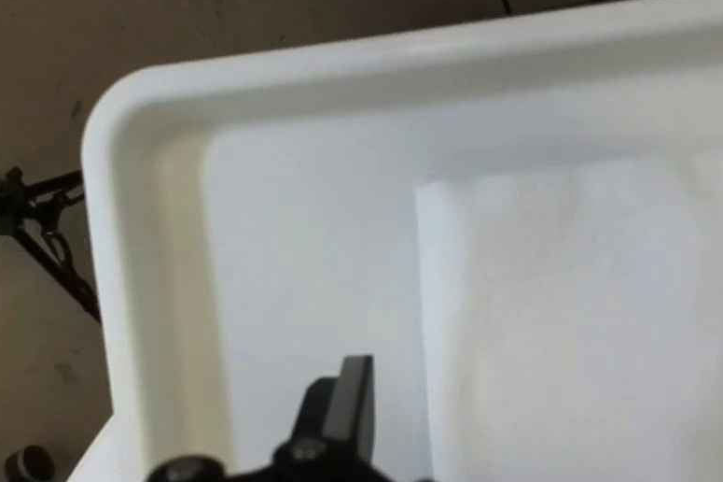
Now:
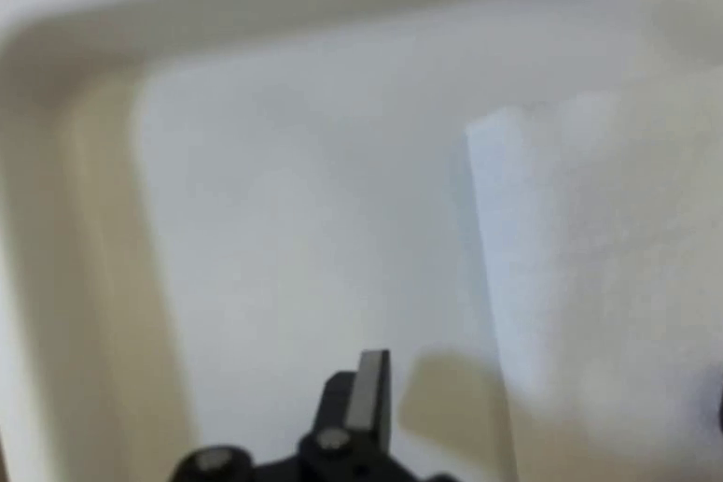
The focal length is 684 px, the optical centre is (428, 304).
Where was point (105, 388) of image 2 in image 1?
[169, 338]
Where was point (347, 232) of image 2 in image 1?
[334, 252]
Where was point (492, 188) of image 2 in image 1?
[431, 233]
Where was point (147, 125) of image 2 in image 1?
[211, 170]
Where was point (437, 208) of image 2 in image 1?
[394, 243]
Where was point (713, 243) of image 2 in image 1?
[574, 283]
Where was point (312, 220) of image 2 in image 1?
[311, 243]
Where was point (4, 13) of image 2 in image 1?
[131, 101]
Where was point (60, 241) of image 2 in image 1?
[149, 242]
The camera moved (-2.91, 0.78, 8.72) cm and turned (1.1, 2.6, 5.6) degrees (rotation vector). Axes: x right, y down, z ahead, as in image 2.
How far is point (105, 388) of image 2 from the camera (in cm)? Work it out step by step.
Match in image 1: (169, 338)
Lens distortion: small
With the camera's turn undone = (169, 338) rotated by (-1.1, -2.6, -5.6) degrees = (138, 379)
Disparity in x = 138 - 105 = 33 px
Pixels from centre = 138 - 428 = -290 px
Depth = (focal length × move right - pixels from centre × move ahead) / disparity = (684 × (-2.91) - (-290) × 8.72) / 33 = (-1990.44 - (-2528.8)) / 33 = 538.36 / 33 = 16.3 cm
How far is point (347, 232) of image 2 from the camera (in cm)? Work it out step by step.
Match in image 1: (334, 252)
Lens distortion: small
With the camera's turn undone = (334, 252) rotated by (-1.1, -2.6, -5.6) degrees = (298, 276)
Disparity in x = 298 - 347 = -49 px
Pixels from centre = 298 - 428 = -130 px
Depth = (focal length × move right - pixels from centre × move ahead) / disparity = (684 × (-2.91) - (-130) × 8.72) / (-49) = (-1990.44 - (-1133.6)) / (-49) = -856.84 / (-49) = 17.5 cm
